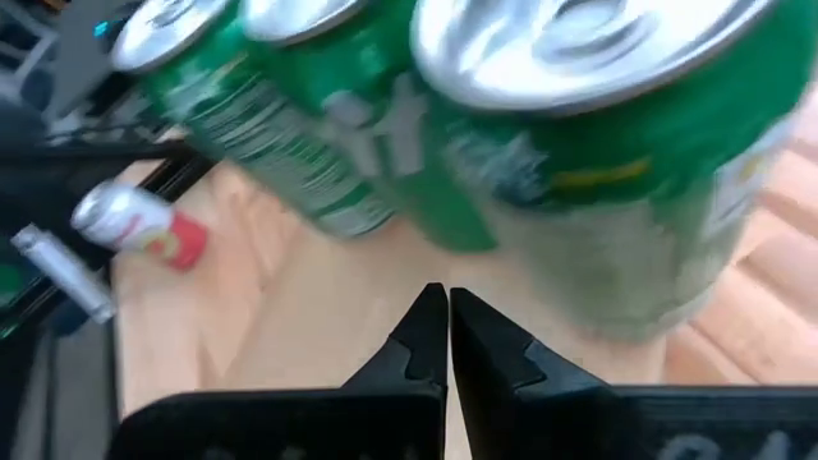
[request] If the robot was trying to centre the green can at 183,45, did its aim overshoot to the left?
[reply] no
[request] By the rule that equal-sized things look smaller with distance, which of two equal-sized objects at these positions would seem largest, the Diet Coke can at 123,217 or the green can at 183,45?
[reply] the green can
[request] Is it false that the green can at 183,45 sits left of the photo's centre?
[reply] no
[request] To separate the Diet Coke can at 123,217 from the Sprite can at 615,106 by inserting the gripper between them, on which side of the Sprite can at 615,106 does it enter in the image, left or right?
[reply] left
[request] If a horizontal line swept down the image from its top edge, which would it touch first, the Diet Coke can at 123,217 or the green can at 183,45?
[reply] the green can
[request] If a visual-servo error is the Sprite can at 615,106's pixel position minus the Diet Coke can at 123,217's, does the x part of that error point right or left?
[reply] right
